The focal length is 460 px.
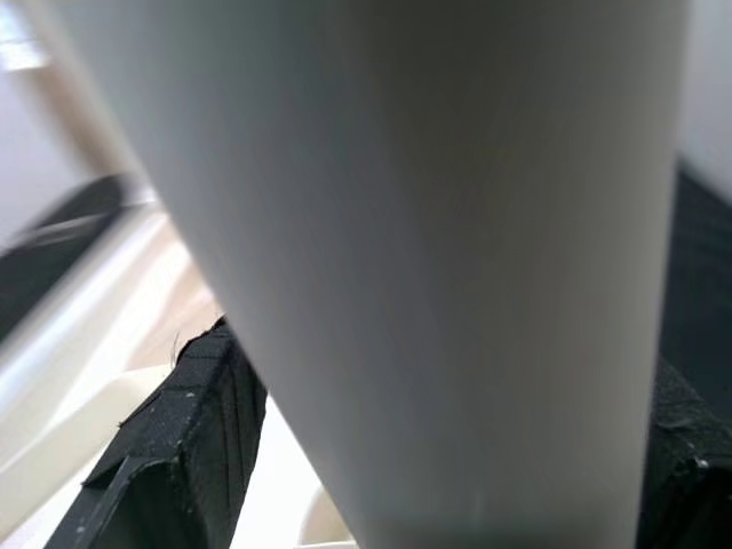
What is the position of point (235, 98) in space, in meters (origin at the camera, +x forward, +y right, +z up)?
(0.048, -0.014, 0.018)

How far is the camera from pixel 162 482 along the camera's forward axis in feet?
0.190

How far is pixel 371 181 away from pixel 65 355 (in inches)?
17.48

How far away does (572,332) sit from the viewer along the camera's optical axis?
0.056m

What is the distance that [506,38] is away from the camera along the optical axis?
41 millimetres

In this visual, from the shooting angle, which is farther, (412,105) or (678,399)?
(678,399)

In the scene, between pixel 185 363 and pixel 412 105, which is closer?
pixel 412 105

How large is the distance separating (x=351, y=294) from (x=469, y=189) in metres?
0.018

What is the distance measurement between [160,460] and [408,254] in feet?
0.132

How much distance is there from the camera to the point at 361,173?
0.152 ft

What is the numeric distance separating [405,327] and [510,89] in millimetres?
27

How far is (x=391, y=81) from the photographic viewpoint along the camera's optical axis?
4.3cm

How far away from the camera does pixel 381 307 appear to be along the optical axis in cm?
5.3

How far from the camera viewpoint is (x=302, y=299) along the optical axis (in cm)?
5.7

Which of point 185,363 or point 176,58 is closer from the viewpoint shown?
point 176,58

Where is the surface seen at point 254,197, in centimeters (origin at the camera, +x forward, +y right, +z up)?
(5.2, -1.3, 0.8)

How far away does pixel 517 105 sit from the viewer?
4.4 cm

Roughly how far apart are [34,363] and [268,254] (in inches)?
17.02

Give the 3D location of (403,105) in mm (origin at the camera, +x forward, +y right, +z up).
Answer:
(43, 3, 15)

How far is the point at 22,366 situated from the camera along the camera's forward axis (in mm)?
384
